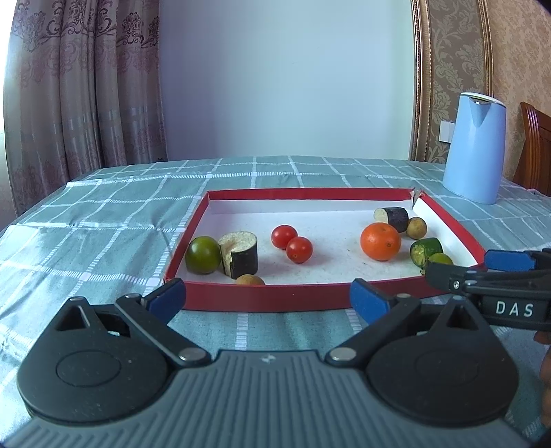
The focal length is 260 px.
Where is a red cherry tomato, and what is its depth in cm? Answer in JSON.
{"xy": [299, 249], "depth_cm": 25.0}
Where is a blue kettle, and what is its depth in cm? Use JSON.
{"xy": [473, 171], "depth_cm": 41.2}
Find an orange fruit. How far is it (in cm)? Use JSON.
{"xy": [379, 240], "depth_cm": 24.9}
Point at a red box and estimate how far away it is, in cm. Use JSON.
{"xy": [331, 216], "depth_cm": 34.9}
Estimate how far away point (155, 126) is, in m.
1.237
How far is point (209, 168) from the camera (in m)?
0.576
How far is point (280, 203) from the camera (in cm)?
35.9
